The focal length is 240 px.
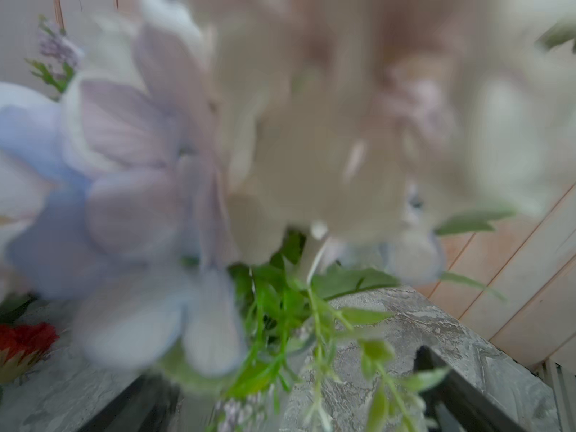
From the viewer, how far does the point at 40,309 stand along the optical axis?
0.955 feet

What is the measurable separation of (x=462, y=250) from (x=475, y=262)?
3.4 cm

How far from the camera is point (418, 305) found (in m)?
0.476

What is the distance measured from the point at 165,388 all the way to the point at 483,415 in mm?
94

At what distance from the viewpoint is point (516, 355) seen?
48.1cm

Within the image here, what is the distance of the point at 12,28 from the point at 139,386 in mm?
464

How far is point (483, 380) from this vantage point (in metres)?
0.366

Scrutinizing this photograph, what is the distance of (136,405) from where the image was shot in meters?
0.069

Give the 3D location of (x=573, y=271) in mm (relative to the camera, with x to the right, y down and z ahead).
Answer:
(511, 92, 412)

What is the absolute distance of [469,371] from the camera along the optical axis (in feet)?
1.222

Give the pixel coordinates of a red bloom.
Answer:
(6, 336)

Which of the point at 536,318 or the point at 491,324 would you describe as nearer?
the point at 536,318

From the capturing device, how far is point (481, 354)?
0.411 meters

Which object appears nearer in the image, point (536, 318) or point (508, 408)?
point (508, 408)

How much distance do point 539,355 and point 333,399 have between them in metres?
0.480

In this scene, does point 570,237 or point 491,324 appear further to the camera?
point 491,324

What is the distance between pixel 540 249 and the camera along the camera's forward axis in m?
0.435

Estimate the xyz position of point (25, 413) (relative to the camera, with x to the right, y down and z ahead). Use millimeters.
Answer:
(-231, 163, 216)
